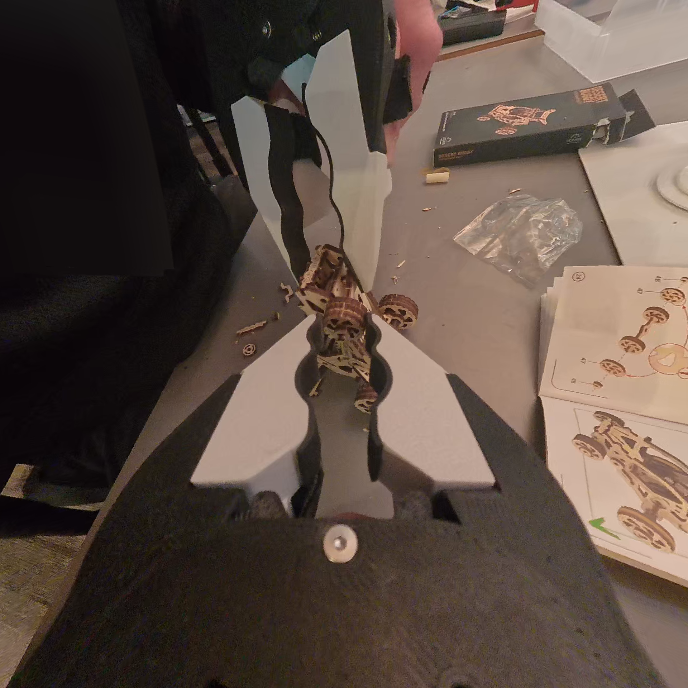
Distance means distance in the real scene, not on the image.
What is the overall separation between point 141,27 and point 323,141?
224 millimetres

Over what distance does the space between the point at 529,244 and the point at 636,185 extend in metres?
0.127

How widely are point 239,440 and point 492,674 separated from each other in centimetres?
6.0

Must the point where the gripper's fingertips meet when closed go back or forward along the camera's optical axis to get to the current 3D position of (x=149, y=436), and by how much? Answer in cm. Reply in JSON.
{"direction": "forward", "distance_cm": 10.0}

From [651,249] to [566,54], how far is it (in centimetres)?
40.1

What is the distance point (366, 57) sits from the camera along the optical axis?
108mm

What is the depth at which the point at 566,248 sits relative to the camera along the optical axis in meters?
0.236

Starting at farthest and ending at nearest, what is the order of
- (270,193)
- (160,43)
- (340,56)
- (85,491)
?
(85,491) > (160,43) > (270,193) > (340,56)

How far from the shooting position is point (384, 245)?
311 mm

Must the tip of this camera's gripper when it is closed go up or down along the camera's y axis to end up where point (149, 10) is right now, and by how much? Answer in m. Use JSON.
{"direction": "up", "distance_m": 0.245}

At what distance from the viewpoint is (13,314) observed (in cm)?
18.0

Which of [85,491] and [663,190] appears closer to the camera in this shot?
[663,190]

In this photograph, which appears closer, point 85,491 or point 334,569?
point 334,569

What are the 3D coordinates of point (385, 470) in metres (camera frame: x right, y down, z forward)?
(0.010, 0.032, 0.072)

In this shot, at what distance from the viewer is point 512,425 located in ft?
0.618

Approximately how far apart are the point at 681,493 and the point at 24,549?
5.202ft

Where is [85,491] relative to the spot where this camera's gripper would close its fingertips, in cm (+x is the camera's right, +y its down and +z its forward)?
(-29.6, 18.3, 17.7)

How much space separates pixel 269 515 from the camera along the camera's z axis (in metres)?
0.056

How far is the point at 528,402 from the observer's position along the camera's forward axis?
0.194m

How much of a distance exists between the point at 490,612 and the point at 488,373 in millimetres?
189

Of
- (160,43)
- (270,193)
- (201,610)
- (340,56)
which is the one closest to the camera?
(201,610)

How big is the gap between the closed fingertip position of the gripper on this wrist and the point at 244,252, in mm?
270

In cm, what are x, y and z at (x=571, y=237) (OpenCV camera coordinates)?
(18.8, -8.8, 23.9)

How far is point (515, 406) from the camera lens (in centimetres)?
19.4

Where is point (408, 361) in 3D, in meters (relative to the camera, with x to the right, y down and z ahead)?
(0.022, 0.006, 0.100)

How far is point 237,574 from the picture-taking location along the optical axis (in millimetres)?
46

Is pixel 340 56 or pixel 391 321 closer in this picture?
pixel 340 56
